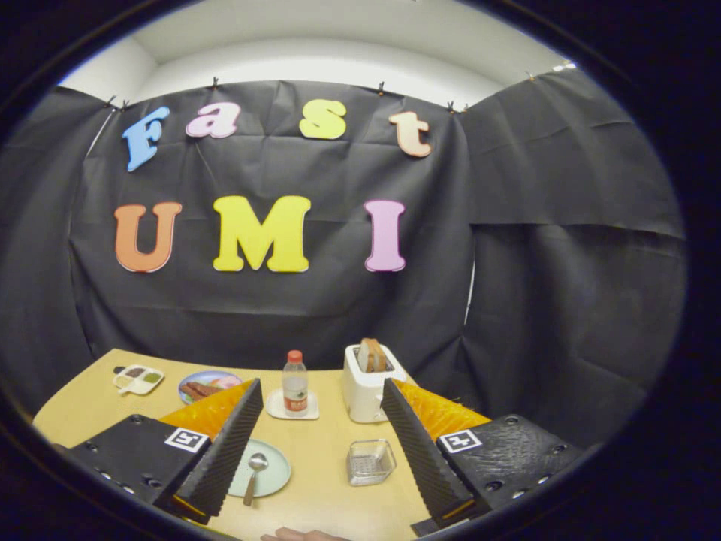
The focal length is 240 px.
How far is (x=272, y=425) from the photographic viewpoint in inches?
17.71

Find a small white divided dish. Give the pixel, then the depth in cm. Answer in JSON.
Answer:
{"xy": [139, 379], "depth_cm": 42.8}

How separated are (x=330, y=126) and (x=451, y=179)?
0.595 meters

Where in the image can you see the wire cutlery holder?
(370,461)

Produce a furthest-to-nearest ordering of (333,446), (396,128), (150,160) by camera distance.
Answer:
(396,128) > (150,160) > (333,446)

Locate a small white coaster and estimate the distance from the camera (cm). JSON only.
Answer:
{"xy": [312, 412], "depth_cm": 52.7}

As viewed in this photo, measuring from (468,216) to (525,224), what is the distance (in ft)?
1.021

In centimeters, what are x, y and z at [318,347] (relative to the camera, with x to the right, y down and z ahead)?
(-16.1, 34.9, 90.3)

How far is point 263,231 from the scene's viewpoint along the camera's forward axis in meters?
0.819

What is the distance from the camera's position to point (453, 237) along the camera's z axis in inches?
38.93

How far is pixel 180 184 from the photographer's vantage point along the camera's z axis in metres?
0.687

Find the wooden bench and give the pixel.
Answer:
(320,481)

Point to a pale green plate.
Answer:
[279, 473]

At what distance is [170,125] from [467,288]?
159.7 cm

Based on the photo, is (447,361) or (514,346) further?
(447,361)

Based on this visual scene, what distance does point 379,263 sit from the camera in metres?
0.943

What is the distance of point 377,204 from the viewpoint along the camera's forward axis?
926 mm

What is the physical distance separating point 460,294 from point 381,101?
1.128 meters

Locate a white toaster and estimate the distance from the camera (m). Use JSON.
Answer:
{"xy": [369, 383], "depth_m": 0.477}

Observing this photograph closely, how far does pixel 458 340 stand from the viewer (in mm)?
1058

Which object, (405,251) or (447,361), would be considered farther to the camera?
(447,361)

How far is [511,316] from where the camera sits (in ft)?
2.564

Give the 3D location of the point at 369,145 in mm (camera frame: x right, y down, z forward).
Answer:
(56, -611, 906)
